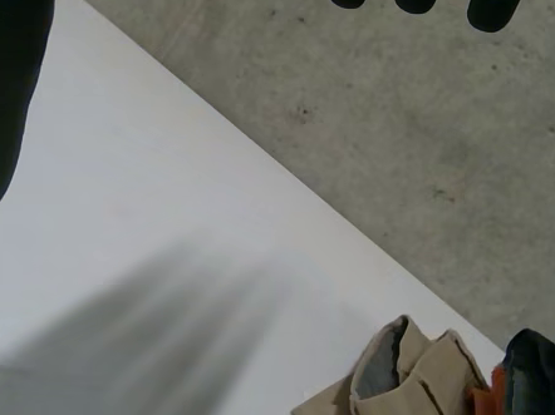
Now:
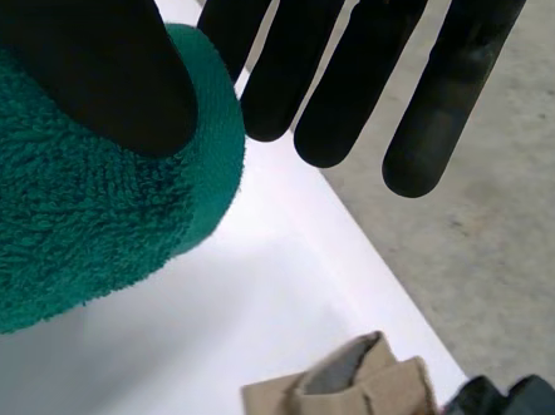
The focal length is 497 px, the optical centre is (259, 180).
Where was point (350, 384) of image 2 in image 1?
[397, 376]
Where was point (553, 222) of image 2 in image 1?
[530, 166]
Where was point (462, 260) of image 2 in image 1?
[455, 225]
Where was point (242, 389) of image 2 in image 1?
[293, 413]
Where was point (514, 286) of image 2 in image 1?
[510, 238]
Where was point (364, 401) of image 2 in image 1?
[424, 389]
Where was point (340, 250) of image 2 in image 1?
[337, 246]
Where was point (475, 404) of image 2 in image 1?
[531, 359]
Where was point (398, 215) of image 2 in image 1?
[382, 197]
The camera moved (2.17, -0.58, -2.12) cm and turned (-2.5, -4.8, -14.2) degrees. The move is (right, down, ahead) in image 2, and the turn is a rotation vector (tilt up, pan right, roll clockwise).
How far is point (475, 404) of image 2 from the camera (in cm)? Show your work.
Same point in image 1: (531, 359)
Lens distortion: small
Without the rotation = (531, 359) rotated by (2.5, 4.8, 14.2) degrees = (530, 411)
Disparity in x = 530 - 475 = 55 px
Pixels from centre = 530 - 259 = 271 px
Depth = (focal length * move right - pixels from centre * move ahead) / disparity = (497 * 2.17 - 271 * (-2.12)) / 55 = (1078.49 - (-574.52)) / 55 = 1653.01 / 55 = 30.1 cm
